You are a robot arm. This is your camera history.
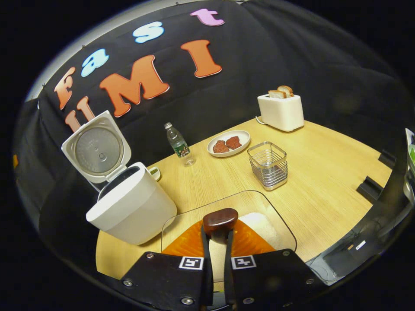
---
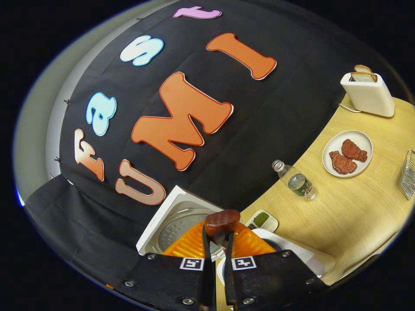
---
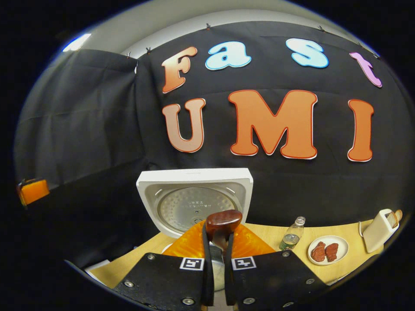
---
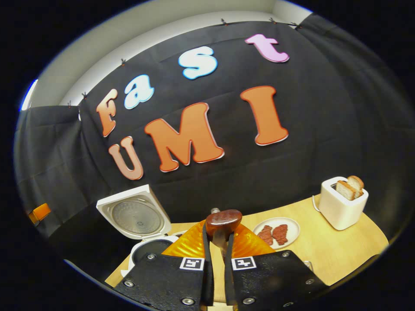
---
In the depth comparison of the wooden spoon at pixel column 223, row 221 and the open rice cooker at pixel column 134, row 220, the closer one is the wooden spoon.
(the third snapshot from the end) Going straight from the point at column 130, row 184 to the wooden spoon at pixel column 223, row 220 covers seven hundred twenty-seven millimetres.
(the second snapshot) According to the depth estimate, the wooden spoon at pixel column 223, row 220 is one hundred three millimetres from the camera.
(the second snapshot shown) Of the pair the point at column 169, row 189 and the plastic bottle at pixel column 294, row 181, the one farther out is the point at column 169, row 189.
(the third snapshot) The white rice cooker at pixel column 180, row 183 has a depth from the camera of two hundred forty-seven millimetres.
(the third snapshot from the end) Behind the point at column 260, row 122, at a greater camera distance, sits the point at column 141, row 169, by one hundred four millimetres.
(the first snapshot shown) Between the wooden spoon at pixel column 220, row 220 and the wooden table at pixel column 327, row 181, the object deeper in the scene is the wooden table.
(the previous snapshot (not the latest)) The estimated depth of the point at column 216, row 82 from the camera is five hundred fifty-seven millimetres.
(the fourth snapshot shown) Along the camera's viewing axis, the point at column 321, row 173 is five hundred twenty-four millimetres out.
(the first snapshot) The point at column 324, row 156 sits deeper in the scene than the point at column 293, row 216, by eighty-three millimetres.
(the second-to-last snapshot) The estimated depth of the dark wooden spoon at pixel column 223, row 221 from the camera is one hundred four millimetres.
